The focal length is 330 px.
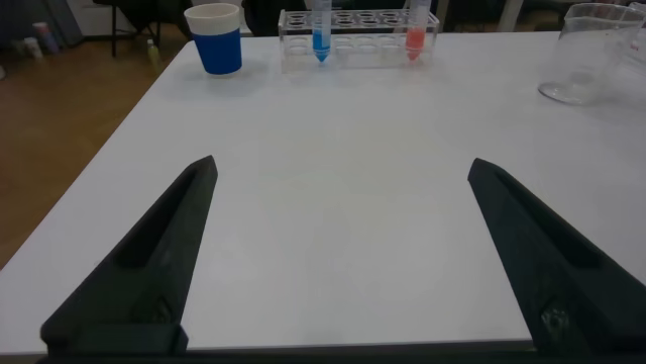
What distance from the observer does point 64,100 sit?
1968 mm

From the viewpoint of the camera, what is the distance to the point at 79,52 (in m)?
2.540

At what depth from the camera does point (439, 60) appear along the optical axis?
0.544 metres

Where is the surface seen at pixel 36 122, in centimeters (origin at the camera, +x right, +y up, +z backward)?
(-155.3, 32.2, -178.7)

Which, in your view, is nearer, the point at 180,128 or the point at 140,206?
the point at 140,206

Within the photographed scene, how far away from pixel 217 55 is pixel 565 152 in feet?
1.517

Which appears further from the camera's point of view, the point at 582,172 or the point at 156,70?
the point at 156,70

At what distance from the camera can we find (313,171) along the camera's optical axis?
0.339 meters

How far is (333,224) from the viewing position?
0.286 meters

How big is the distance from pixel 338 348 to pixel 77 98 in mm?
2399

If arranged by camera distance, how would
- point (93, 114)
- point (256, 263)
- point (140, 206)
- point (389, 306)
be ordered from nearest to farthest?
point (389, 306) < point (256, 263) < point (140, 206) < point (93, 114)

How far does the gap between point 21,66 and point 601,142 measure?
3280 millimetres

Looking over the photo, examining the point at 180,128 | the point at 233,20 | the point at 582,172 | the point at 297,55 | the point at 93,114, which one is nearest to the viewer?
the point at 582,172

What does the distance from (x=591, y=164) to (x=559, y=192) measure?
71 millimetres

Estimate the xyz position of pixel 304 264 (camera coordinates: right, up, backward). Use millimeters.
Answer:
(-10, -65, -256)

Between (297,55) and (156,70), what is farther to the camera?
(156,70)

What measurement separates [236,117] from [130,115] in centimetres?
14.1

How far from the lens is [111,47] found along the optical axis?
8.604ft

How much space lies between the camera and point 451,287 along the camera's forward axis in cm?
24.0

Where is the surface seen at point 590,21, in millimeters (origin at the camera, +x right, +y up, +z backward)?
(315, 183, -372)

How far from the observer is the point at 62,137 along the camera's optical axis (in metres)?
1.681

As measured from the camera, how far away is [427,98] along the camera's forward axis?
0.449 meters

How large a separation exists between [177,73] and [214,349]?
0.443 metres
